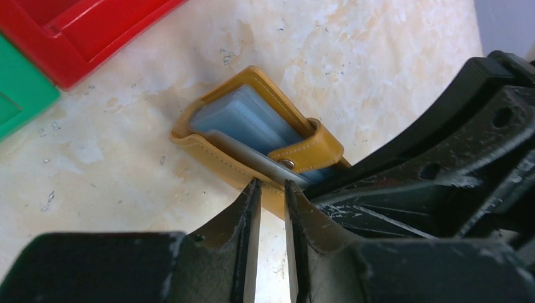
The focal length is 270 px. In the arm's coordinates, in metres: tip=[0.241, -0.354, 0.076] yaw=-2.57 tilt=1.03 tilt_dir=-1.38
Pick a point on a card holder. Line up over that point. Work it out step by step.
Card holder: at (311, 156)
Where the gripper would land: (271, 186)
Gap right in the picture ≈ 0.012 m
Gap up in the picture ≈ 0.017 m
Picture right, in the arm's axes = (cos(yaw), sin(yaw)) = (cos(-2.57), sin(-2.57)) = (-0.841, -0.541)
Picture up, in the arm's axes = (-sin(yaw), cos(yaw)) = (0.541, -0.841)
Move = gap right × picture right + gap up × picture up = 0.012 × (-0.841, -0.541) + 0.017 × (0.541, -0.841) = (-0.001, -0.021) m
New position = tip + move = (0.241, -0.354) + (-0.001, -0.021) = (0.240, -0.375) m
Distance to move = √((-0.001)² + (-0.021)²) = 0.021 m
Already lined up (within 0.02 m)? 0.021 ≥ 0.02, so no
